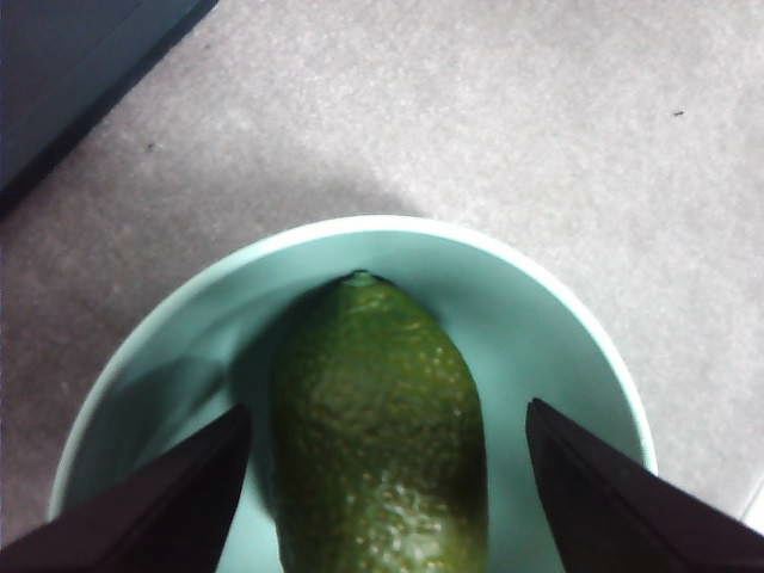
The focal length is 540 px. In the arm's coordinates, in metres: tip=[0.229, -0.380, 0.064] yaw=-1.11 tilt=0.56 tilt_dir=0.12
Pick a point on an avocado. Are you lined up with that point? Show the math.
Avocado: at (377, 420)
Going straight down, the gripper lands at: (395, 417)
Gap right in the picture ~ -0.007 m
Gap up in the picture ~ 0.000 m
Picture right, in the arm's axes = (cos(yaw), sin(yaw)) = (cos(-1.11), sin(-1.11)) = (0.445, -0.896)
Picture up, in the arm's axes = (-sin(yaw), cos(yaw)) = (0.896, 0.445)
Move = gap right * picture right + gap up * picture up = -0.007 * (0.445, -0.896) + 0.000 * (0.896, 0.445) = (-0.003, 0.006) m
New position = tip + move = (0.229, -0.380) + (-0.003, 0.006) = (0.226, -0.374) m
Length of the move = sqrt((-0.003)**2 + 0.006**2) = 0.007 m
Lined up (within 0.02 m)? 0.007 < 0.02, so yes
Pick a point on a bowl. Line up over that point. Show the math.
Bowl: at (195, 358)
Going straight down, the gripper lands at: (395, 417)
Gap right in the picture ~ -0.045 m
Gap up in the picture ~ 0.013 m
Picture right, in the arm's axes = (cos(yaw), sin(yaw)) = (cos(-1.11), sin(-1.11)) = (0.445, -0.896)
Picture up, in the arm's axes = (-sin(yaw), cos(yaw)) = (0.896, 0.445)
Move = gap right * picture right + gap up * picture up = -0.045 * (0.445, -0.896) + 0.013 * (0.896, 0.445) = (-0.008, 0.046) m
New position = tip + move = (0.229, -0.380) + (-0.008, 0.046) = (0.221, -0.334) m
Length of the move = sqrt((-0.008)**2 + 0.046**2) = 0.047 m
Lined up to begin with (within 0.02 m)? 0.047 >= 0.02, so no
